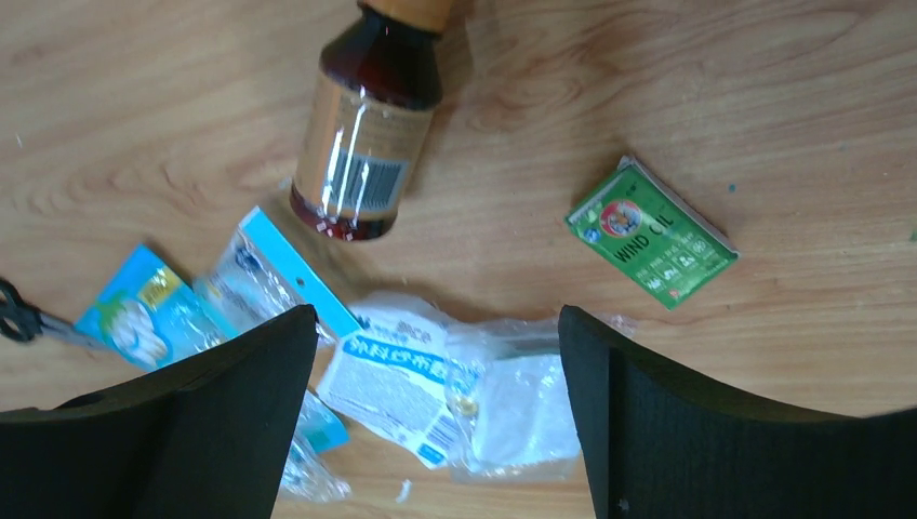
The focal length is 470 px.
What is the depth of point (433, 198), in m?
0.212
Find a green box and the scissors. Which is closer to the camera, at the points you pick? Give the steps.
Green box: pixel (632, 221), depth ≈ 17.4 cm
Scissors: pixel (27, 323), depth ≈ 34.2 cm
Compare the depths: 17.4 < 34.2
Answer: green box
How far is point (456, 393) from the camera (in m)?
0.243
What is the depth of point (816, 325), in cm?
19.7
